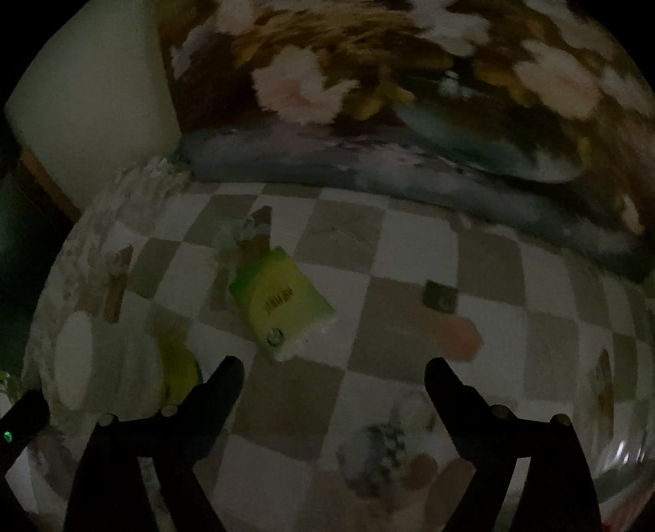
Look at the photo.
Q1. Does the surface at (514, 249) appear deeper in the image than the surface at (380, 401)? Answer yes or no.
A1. yes

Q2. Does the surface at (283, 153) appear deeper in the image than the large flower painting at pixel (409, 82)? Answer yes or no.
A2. yes

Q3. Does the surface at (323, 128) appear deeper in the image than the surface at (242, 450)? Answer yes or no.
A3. yes

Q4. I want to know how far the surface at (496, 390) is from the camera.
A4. 4.9 inches

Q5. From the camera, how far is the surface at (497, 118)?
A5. 4.6 inches

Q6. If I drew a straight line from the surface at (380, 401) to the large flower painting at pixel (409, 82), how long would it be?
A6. 8.2 inches

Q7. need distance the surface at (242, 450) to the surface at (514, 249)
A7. 9.9 inches

